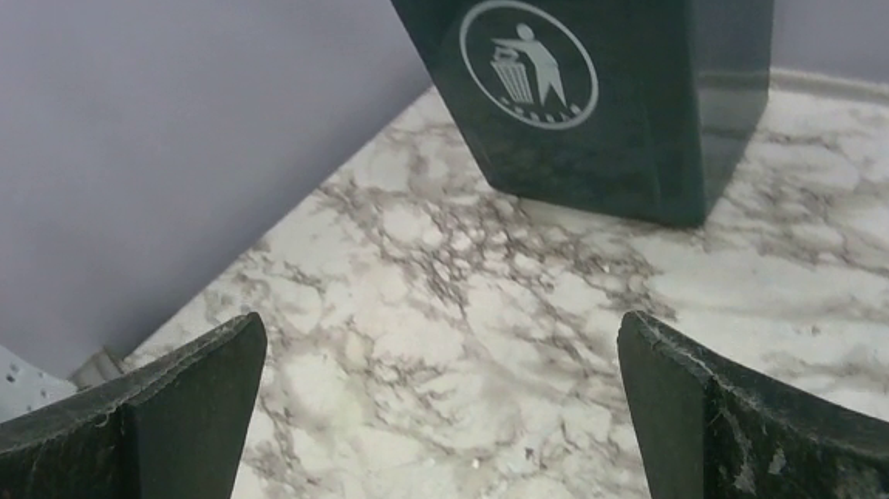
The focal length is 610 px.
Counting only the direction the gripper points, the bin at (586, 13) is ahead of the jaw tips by 33.1 centimetres.
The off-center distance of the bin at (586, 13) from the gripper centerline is 9.8 centimetres right.
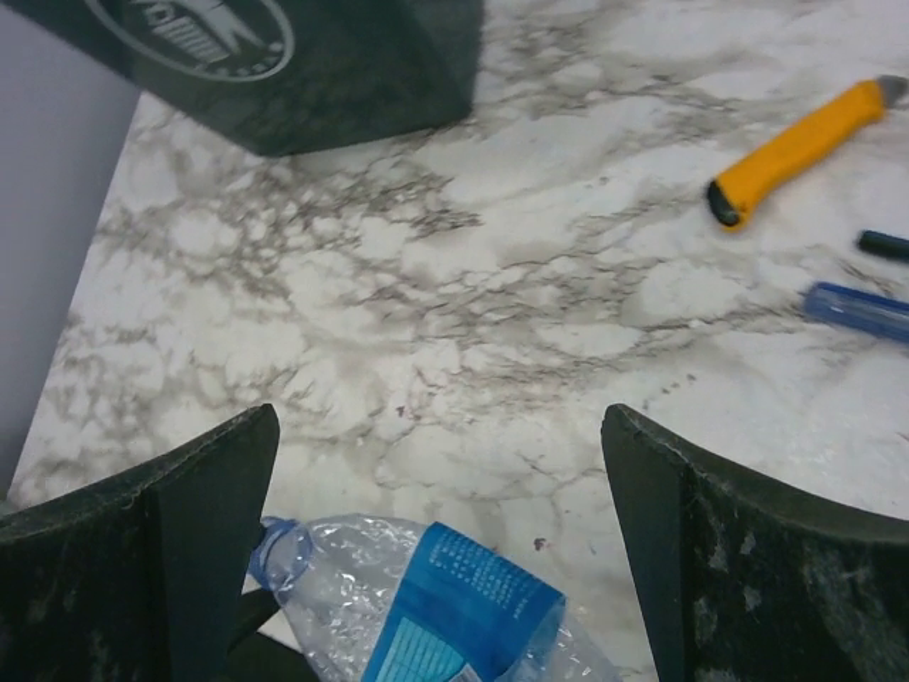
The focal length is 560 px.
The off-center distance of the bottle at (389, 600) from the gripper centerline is 2.4 centimetres left.
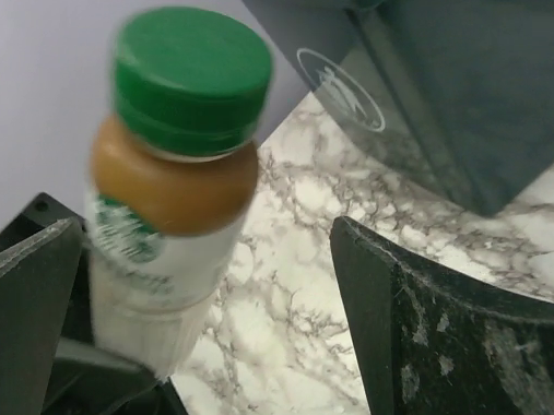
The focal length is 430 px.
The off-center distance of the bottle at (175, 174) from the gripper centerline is 0.6 centimetres left.
